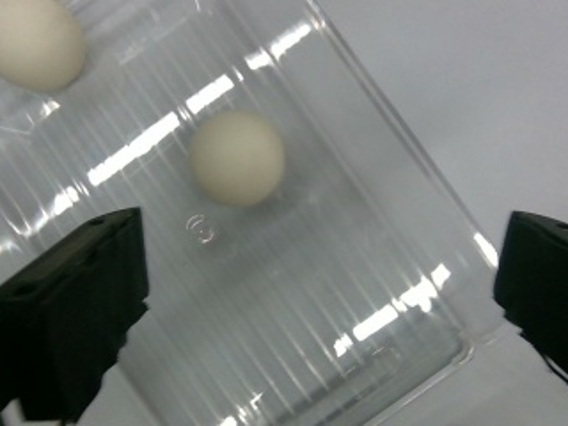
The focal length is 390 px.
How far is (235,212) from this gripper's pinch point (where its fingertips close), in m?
0.083

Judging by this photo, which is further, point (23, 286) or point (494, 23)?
point (494, 23)

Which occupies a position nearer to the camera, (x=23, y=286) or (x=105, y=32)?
(x=23, y=286)

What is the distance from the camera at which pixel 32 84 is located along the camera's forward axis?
0.165m

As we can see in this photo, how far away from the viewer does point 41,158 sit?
189mm

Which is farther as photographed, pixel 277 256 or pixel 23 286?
pixel 277 256

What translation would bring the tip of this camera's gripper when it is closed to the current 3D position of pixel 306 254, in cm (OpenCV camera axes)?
(0.1, 1.3, 7.5)

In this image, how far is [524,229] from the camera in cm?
8.1

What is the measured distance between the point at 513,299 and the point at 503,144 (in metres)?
0.129

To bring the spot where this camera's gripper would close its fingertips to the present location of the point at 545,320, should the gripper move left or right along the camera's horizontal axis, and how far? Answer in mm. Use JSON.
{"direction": "right", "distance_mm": 41}

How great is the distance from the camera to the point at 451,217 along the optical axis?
7.39 inches

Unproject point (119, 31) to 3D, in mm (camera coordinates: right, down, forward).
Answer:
(-80, -89, 188)

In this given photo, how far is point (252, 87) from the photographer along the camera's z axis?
187 mm

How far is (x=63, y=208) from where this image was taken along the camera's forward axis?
189mm

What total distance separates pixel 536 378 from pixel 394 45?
0.179 meters

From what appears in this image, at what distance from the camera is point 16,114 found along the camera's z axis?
18.9cm

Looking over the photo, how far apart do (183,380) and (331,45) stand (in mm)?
180

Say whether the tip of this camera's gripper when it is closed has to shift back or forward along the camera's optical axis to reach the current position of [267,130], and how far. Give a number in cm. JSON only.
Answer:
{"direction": "forward", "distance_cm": 5.2}

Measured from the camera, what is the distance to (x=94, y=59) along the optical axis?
188 mm

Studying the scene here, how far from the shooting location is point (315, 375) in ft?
0.621

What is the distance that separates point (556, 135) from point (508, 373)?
120 mm

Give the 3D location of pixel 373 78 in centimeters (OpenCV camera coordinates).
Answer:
(4.4, -6.5, 18.7)

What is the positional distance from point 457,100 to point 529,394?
0.151 m

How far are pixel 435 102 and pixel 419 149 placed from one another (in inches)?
0.97

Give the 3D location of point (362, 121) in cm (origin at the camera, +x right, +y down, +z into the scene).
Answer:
(3.8, -4.4, 18.7)
